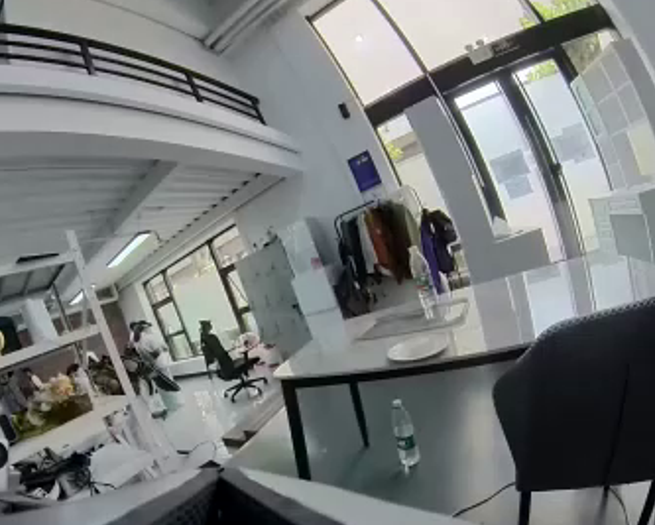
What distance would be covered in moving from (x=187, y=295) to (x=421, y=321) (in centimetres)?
491.7

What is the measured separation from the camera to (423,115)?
7.748ft

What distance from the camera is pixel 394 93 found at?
3995 millimetres

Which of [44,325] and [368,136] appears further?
[368,136]

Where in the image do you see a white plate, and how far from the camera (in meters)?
(417, 347), 0.775 meters

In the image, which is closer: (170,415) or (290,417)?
(290,417)

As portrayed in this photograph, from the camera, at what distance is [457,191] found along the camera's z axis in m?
2.364

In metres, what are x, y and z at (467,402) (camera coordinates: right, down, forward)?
(0.898, 0.797, 1.730)

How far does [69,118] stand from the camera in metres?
1.420

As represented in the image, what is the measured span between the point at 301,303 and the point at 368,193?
1.682 m

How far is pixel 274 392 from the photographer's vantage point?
3318 mm

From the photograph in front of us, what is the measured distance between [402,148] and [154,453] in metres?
4.334

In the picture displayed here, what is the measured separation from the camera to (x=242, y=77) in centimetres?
446.8

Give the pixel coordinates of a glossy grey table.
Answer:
[530, 305]

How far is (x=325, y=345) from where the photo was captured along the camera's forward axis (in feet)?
3.666

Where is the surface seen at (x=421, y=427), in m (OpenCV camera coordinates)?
(0.591, 0.903, 1.593)

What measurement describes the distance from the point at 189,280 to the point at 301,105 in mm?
3493

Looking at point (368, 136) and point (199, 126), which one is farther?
point (368, 136)

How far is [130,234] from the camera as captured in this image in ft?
11.114
